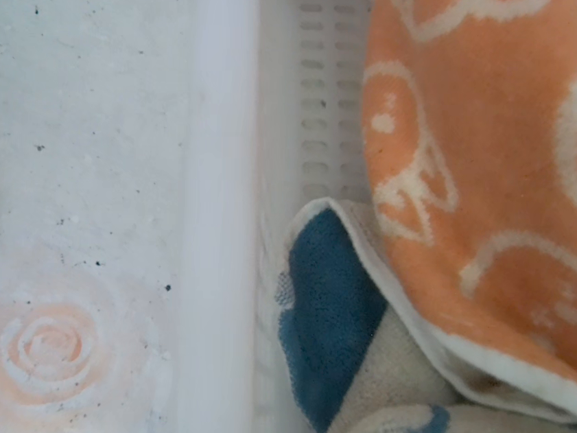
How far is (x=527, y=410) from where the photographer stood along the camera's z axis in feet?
0.39

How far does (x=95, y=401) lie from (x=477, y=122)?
0.15m

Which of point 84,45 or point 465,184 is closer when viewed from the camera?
point 465,184

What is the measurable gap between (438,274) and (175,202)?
0.351 ft

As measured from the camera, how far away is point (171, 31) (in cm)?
21.8

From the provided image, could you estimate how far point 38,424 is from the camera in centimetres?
14.8

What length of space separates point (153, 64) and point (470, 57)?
0.14m

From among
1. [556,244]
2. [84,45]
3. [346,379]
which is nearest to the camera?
[556,244]

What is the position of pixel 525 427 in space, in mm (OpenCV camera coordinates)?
(56, 48, 118)

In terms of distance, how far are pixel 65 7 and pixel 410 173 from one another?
0.18 metres

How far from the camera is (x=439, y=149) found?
5.21 inches

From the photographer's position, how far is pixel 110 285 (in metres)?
0.17

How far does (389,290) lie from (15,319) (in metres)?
0.14

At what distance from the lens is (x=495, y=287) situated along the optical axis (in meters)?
0.13

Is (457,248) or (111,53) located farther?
(111,53)

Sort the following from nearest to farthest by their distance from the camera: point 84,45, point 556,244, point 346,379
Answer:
point 556,244
point 346,379
point 84,45

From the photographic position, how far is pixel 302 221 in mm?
161

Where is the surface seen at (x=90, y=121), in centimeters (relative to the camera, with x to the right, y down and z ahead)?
(-8.7, -3.8, 19.3)

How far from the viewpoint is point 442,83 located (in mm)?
129

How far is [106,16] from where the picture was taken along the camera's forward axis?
21.3 cm

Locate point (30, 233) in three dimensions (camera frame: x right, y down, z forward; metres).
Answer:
(-0.104, 0.006, 0.171)

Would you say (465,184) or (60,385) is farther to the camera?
(60,385)
